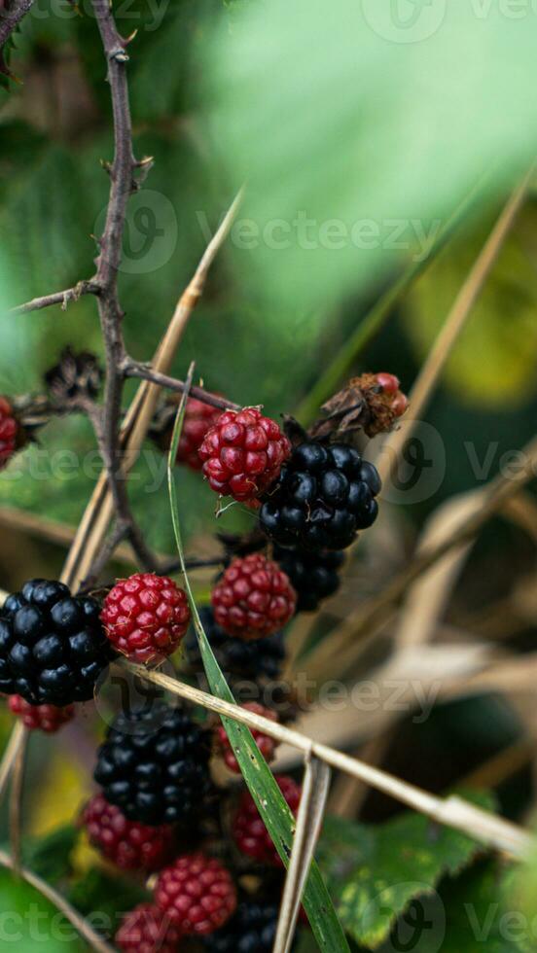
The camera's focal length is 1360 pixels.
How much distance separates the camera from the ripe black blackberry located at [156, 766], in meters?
0.239
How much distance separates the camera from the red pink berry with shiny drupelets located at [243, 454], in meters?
0.217
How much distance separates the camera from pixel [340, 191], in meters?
0.202
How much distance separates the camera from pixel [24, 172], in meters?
0.316
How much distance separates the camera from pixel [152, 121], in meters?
0.314
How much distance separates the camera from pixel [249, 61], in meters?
0.204
